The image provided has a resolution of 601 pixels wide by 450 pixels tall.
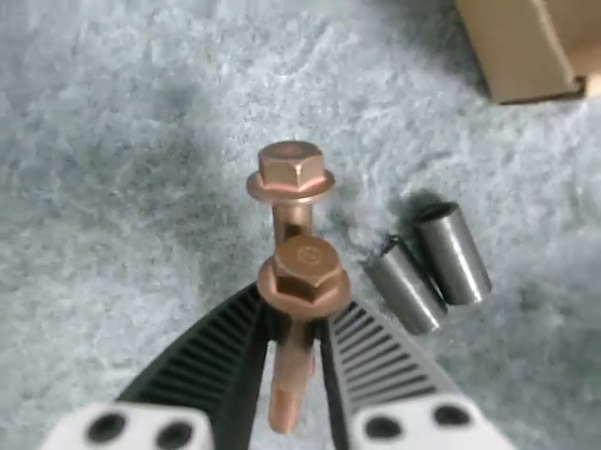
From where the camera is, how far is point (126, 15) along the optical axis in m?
0.150

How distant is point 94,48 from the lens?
15.3cm

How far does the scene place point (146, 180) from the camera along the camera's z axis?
16.2 cm

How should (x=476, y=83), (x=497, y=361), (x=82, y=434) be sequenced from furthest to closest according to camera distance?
(x=497, y=361) → (x=476, y=83) → (x=82, y=434)

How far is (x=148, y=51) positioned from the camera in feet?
0.498

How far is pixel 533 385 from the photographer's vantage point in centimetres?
17.0

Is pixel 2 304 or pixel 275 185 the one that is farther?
pixel 2 304

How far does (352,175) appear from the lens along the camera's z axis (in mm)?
157

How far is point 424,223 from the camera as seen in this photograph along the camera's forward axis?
0.146 meters

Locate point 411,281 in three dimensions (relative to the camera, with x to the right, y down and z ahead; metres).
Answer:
(0.039, 0.020, 0.149)

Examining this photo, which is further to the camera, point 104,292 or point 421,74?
point 104,292

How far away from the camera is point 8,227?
0.169 meters

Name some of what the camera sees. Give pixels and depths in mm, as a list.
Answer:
- copper bolt [302,275]: 99 mm
- box [527,47]: 108 mm

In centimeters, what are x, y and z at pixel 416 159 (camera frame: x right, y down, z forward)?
(4.2, -2.4, 15.5)

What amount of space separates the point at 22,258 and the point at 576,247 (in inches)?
8.47

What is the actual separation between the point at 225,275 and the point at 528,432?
14.0cm

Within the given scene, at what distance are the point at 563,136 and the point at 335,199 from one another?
3.27 inches
